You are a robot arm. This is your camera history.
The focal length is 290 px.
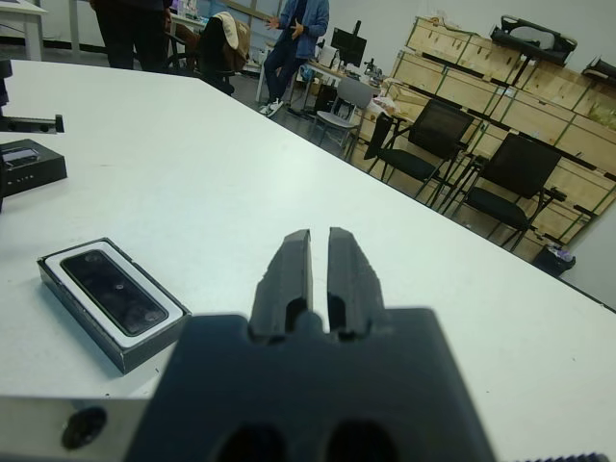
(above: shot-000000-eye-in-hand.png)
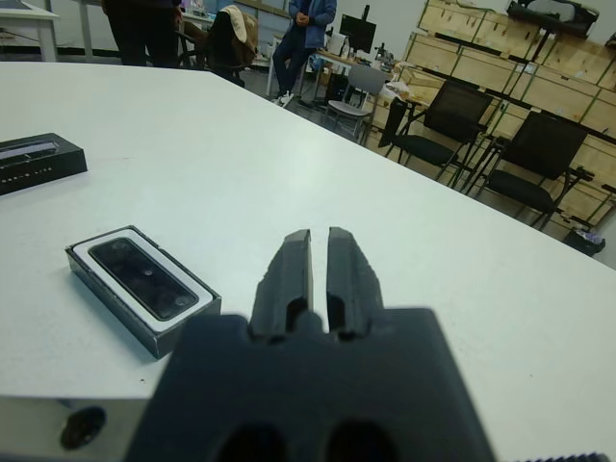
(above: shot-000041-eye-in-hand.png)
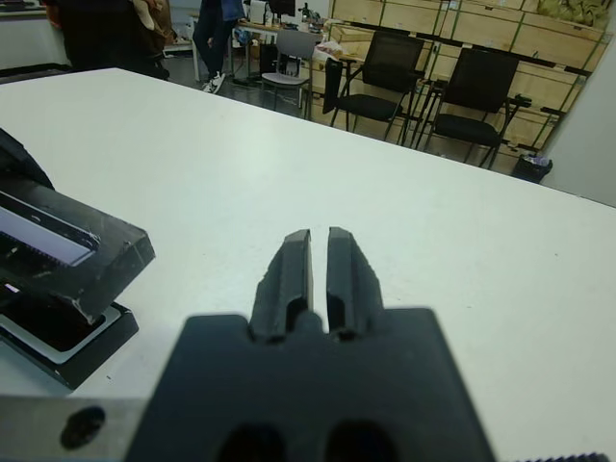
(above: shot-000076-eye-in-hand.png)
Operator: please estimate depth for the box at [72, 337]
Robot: 0.16 metres.
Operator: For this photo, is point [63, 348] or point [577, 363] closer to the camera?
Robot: Point [63, 348].
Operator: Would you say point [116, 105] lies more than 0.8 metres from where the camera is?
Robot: No.
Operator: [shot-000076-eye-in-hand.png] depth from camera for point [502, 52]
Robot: 2.16 metres.
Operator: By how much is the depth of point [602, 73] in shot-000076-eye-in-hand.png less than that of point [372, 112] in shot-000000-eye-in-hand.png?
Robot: 0.90 metres.
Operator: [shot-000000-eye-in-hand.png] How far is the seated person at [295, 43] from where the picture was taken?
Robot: 2.98 metres.
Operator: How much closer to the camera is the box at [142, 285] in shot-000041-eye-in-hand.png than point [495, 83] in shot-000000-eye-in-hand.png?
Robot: 2.25 metres.
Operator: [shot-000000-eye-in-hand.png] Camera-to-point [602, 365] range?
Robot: 0.35 metres.
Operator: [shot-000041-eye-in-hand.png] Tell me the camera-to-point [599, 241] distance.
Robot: 2.03 metres.
